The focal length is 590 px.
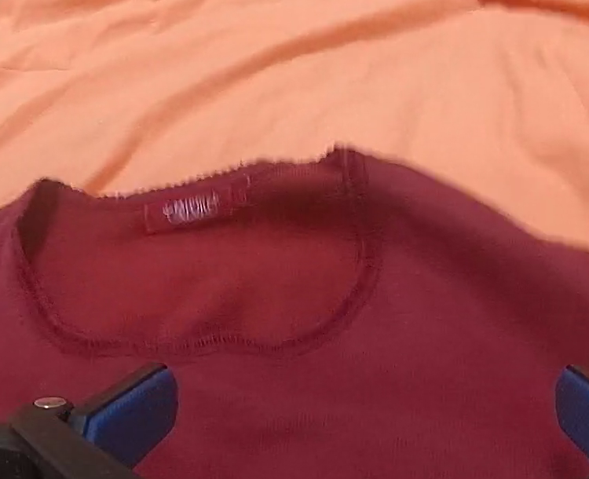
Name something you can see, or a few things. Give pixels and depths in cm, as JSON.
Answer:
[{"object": "orange bedsheet", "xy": [282, 16], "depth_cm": 47.5}, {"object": "dark red long-sleeved shirt", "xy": [219, 315], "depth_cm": 23.9}]

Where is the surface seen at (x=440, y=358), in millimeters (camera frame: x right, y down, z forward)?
(50, 41, 195)

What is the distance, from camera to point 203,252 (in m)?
0.27

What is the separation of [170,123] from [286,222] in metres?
0.15

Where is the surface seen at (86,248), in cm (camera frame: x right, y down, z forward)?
(-10.4, 0.5, 28.1)

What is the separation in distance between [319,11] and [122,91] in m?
0.18

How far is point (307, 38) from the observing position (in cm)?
43.3

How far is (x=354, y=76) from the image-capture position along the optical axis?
395 mm

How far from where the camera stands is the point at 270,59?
42.1 cm

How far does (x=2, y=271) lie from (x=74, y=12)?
0.43m

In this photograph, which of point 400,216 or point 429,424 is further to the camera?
point 400,216

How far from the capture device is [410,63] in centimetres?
40.1

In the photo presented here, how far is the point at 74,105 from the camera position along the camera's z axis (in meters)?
0.41

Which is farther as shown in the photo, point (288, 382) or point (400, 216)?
point (400, 216)

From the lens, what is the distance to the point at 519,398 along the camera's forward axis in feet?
0.57

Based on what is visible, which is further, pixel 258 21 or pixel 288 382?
pixel 258 21

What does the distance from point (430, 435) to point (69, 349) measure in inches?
5.89

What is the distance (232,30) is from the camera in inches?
18.44
